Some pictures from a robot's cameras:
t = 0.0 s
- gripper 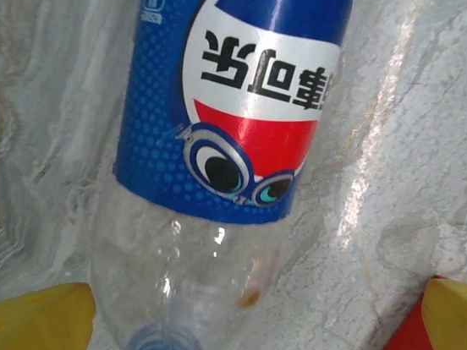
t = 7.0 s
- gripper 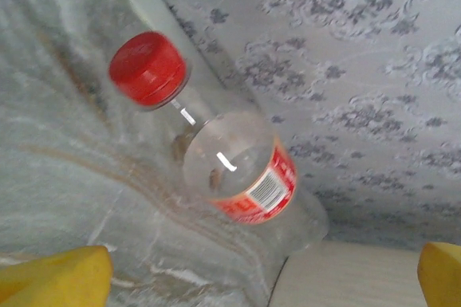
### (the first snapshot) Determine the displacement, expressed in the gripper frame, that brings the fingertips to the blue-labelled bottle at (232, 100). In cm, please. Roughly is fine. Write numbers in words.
Left: one centimetre, then up: six centimetres, then forward: one centimetre.

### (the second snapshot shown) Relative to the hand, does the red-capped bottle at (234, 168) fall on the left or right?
Left.

